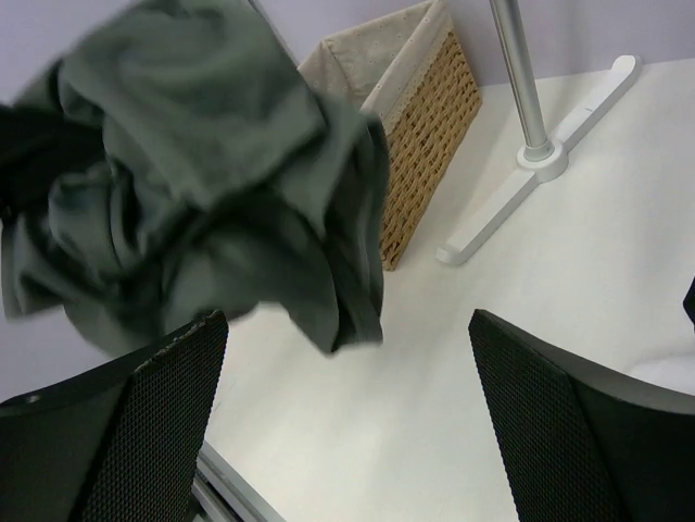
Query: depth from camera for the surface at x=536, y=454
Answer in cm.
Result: 9.8
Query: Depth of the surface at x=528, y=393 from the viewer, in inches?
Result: 4.1
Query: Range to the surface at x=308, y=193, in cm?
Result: 24.3
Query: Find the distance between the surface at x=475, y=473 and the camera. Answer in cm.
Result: 37.1
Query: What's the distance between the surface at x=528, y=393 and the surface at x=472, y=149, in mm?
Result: 587
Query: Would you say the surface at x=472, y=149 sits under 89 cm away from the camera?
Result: Yes.
